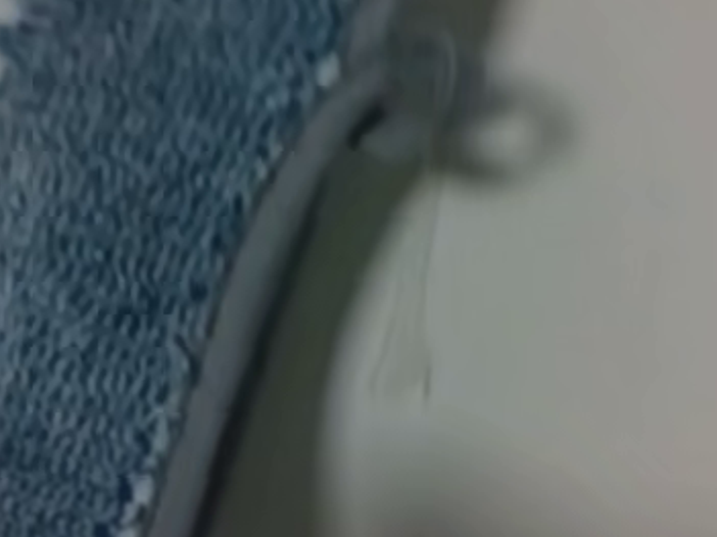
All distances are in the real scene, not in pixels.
1. Distance between pixel 90,180 and pixel 356,339 please
5.6 cm
2. I want to know how far pixel 364,356 is from the camera.
21.5 cm
3. What's the camera depth reading for pixel 360,241?
21.4 cm
4. What's the camera depth reading for pixel 356,339?
21.5 cm
5. Can you tell how far pixel 650,497 is from the camera?
21.7 cm
6. Pixel 258,405 is how far from the camera?
21.5 cm
7. Range to pixel 90,180?
18.4 cm
8. distance from camera to pixel 162,464?
18.9 cm
